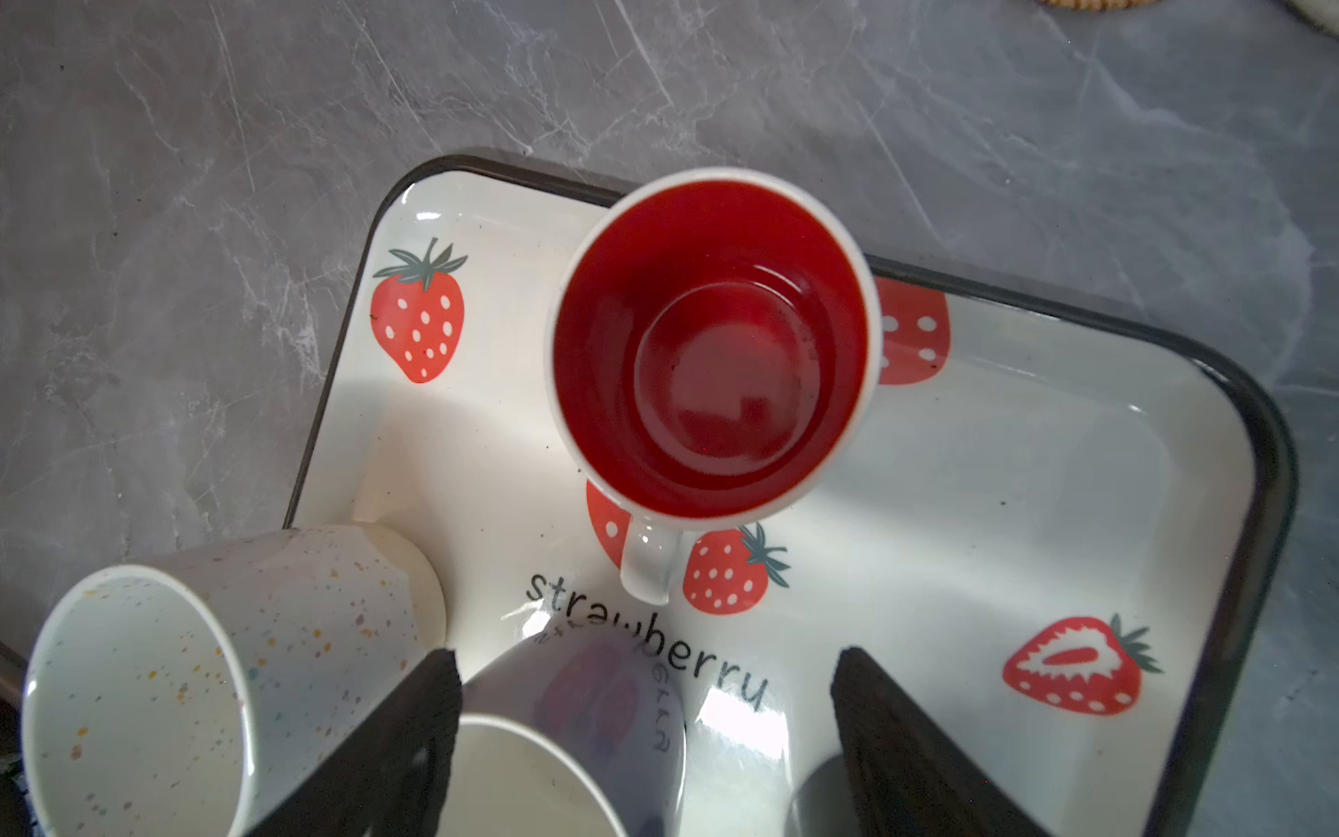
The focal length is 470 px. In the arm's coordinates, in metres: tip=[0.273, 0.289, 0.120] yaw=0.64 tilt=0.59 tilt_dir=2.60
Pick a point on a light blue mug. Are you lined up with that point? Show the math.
Light blue mug: at (569, 742)
Going straight down, the gripper lands at: (710, 554)
Gap right in the picture: about -0.026 m
Gap up in the picture: about -0.027 m
Picture right, in the arm's axes = (cos(yaw), sin(yaw)) = (cos(0.64), sin(0.64)) = (0.802, 0.597)
Picture up, in the arm's axes = (-sin(yaw), cos(yaw)) = (-0.597, 0.802)
Move = gap right * picture right + gap up * picture up = -0.026 * (0.802, 0.597) + (-0.027) * (-0.597, 0.802) = (-0.005, -0.037) m
New position = tip + move = (0.273, 0.289) + (-0.005, -0.037) = (0.268, 0.252) m
Length of the move = sqrt((-0.005)^2 + (-0.037)^2) = 0.037 m
Lined up (within 0.02 m)? 0.037 >= 0.02, so no
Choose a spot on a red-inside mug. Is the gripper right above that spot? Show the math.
Red-inside mug: at (713, 341)
Going straight down, the gripper lands at: (710, 554)
Gap right in the picture: about 0.004 m
Gap up in the picture: about 0.081 m
Picture right, in the arm's axes = (cos(yaw), sin(yaw)) = (cos(0.64), sin(0.64)) = (0.802, 0.597)
Picture up, in the arm's axes = (-sin(yaw), cos(yaw)) = (-0.597, 0.802)
Move = gap right * picture right + gap up * picture up = 0.004 * (0.802, 0.597) + 0.081 * (-0.597, 0.802) = (-0.045, 0.067) m
New position = tip + move = (0.273, 0.289) + (-0.045, 0.067) = (0.228, 0.356) m
Length of the move = sqrt((-0.045)^2 + 0.067^2) = 0.081 m
Lined up (within 0.02 m)? 0.081 >= 0.02, so no
